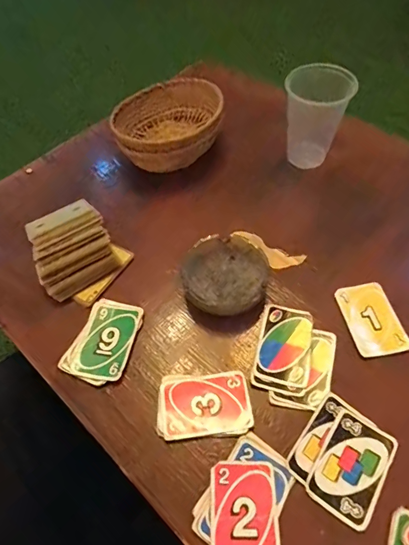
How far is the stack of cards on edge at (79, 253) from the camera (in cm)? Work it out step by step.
Edge pixels: (27, 223), (93, 304)
True span ≈ 12.9 cm
Span in the image = √((93 − 27)² + (304 − 223)²) = 104 px
Focal length ≈ 370 px
Distance = focal length × true span ÷ span in the image = 370 × 12.9 ÷ 104 = 45.9 cm
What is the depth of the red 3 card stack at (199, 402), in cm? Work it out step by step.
Edge pixels: (157, 406), (251, 406)
True span ≈ 9.1 cm
Span in the image = 251 − 157 = 94 px
Distance = focal length × true span ÷ span in the image = 370 × 9.1 ÷ 94 = 35.8 cm
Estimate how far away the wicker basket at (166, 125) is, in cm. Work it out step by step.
Edge pixels: (109, 121), (221, 121)
True span ≈ 16.7 cm
Span in the image = 221 − 109 = 112 px
Distance = focal length × true span ÷ span in the image = 370 × 16.7 ÷ 112 = 55.2 cm
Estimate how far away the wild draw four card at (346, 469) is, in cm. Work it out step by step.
Edge pixels: (373, 423), (332, 514)
True span ≈ 8.8 cm
Span in the image = √((373 − 332)² + (514 − 423)²) = 100 px
Distance = focal length × true span ÷ span in the image = 370 × 8.8 ÷ 100 = 32.6 cm
